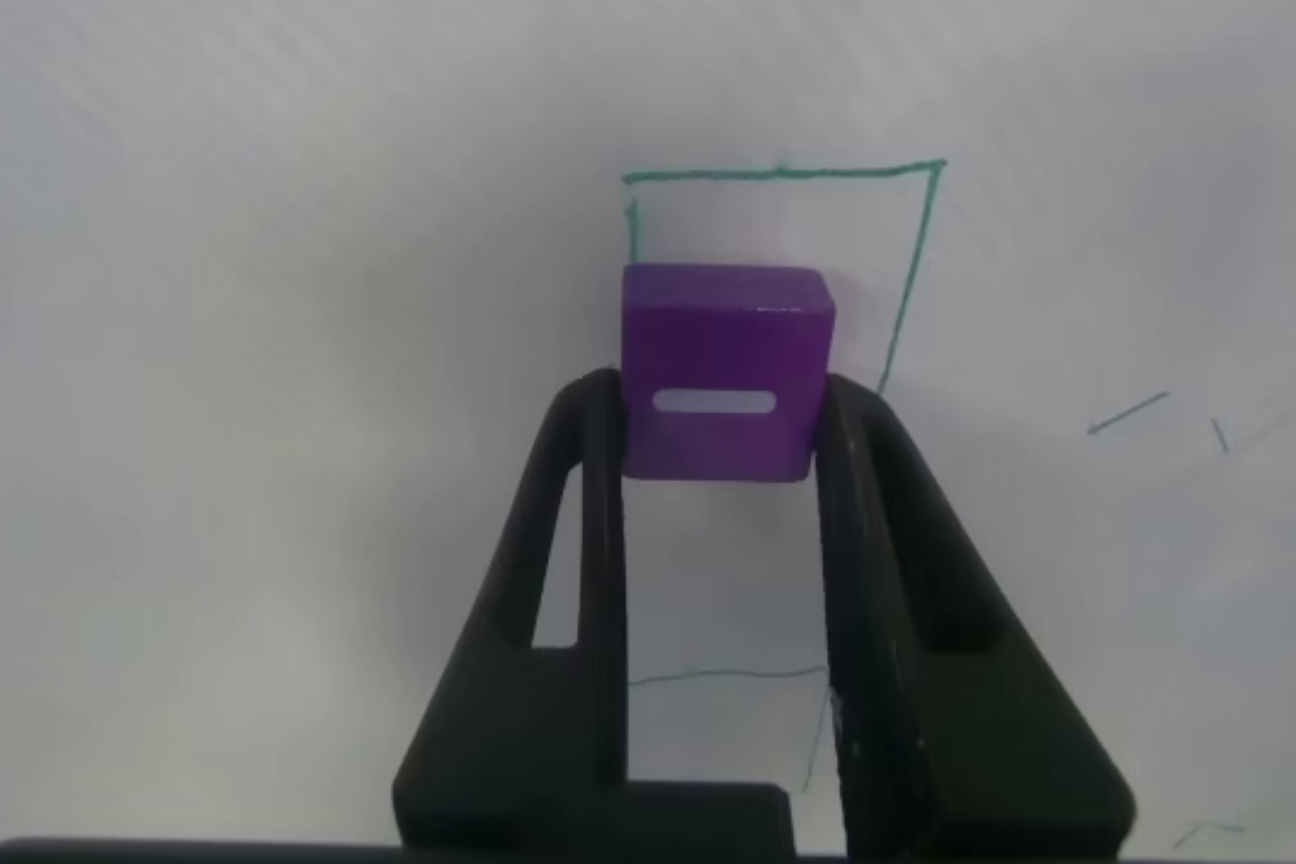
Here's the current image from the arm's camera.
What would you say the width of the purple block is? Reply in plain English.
2.9 cm wide.

